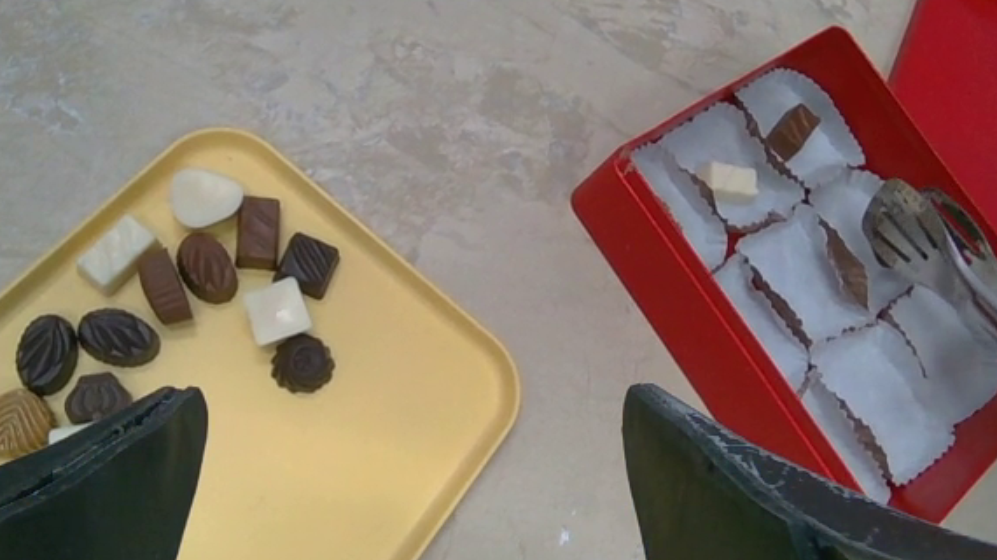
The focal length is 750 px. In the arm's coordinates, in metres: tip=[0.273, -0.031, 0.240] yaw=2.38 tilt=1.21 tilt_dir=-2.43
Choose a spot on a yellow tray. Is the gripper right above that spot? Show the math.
Yellow tray: pixel (343, 468)
Spot straight below the gripper: (303, 493)
Offset right in the picture ~ 0.018 m
Offset up in the picture ~ 0.012 m
Picture right, in the arm's axes = (cos(yaw), sin(yaw)) = (cos(2.38), sin(2.38)) = (-0.724, 0.690)
Picture up, in the arm's axes = (-sin(yaw), cos(yaw)) = (-0.690, -0.724)
Move = offset right * picture right + offset up * picture up = 0.018 * (-0.724, 0.690) + 0.012 * (-0.690, -0.724) = (-0.021, 0.004) m
Goal = tip + move = (0.273, -0.031) + (-0.021, 0.004) = (0.252, -0.027) m
Length of the move = sqrt((-0.021)**2 + 0.004**2) = 0.021 m
Lined up (within 0.02 m)? 0.021 >= 0.02, so no
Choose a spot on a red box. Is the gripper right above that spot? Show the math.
Red box: pixel (714, 347)
Spot straight below the gripper: (303, 493)
Offset right in the picture ~ 0.204 m
Offset up in the picture ~ 0.076 m
Picture right, in the arm's axes = (cos(yaw), sin(yaw)) = (cos(2.38), sin(2.38)) = (-0.724, 0.690)
Picture up, in the arm's axes = (-sin(yaw), cos(yaw)) = (-0.690, -0.724)
Move = offset right * picture right + offset up * picture up = 0.204 * (-0.724, 0.690) + 0.076 * (-0.690, -0.724) = (-0.200, 0.086) m
Goal = tip + move = (0.273, -0.031) + (-0.200, 0.086) = (0.073, 0.055) m
Length of the move = sqrt((-0.200)**2 + 0.086**2) = 0.218 m
Lined up (within 0.02 m)? 0.218 >= 0.02, so no
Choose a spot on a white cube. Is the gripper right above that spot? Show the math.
White cube: pixel (277, 303)
Spot straight below the gripper: (303, 493)
Offset right in the picture ~ -0.021 m
Offset up in the picture ~ 0.084 m
Picture right, in the arm's axes = (cos(yaw), sin(yaw)) = (cos(2.38), sin(2.38)) = (-0.724, 0.690)
Picture up, in the arm's axes = (-sin(yaw), cos(yaw)) = (-0.690, -0.724)
Move = offset right * picture right + offset up * picture up = -0.021 * (-0.724, 0.690) + 0.084 * (-0.690, -0.724) = (-0.043, -0.075) m
Goal = tip + move = (0.273, -0.031) + (-0.043, -0.075) = (0.230, -0.106) m
Length of the move = sqrt((-0.043)**2 + (-0.075)**2) = 0.086 m
Lined up (within 0.02 m)? 0.086 >= 0.02, so no
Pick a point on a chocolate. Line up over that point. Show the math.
Chocolate: pixel (49, 342)
Spot straight below the gripper: (303, 493)
Offset right in the picture ~ -0.117 m
Offset up in the picture ~ 0.059 m
Picture right, in the arm's axes = (cos(yaw), sin(yaw)) = (cos(2.38), sin(2.38)) = (-0.724, 0.690)
Picture up, in the arm's axes = (-sin(yaw), cos(yaw)) = (-0.690, -0.724)
Move = offset right * picture right + offset up * picture up = -0.117 * (-0.724, 0.690) + 0.059 * (-0.690, -0.724) = (0.044, -0.123) m
Goal = tip + move = (0.273, -0.031) + (0.044, -0.123) = (0.317, -0.154) m
Length of the move = sqrt(0.044**2 + (-0.123)**2) = 0.131 m
Lined up before the move (within 0.02 m)? 0.131 >= 0.02, so no
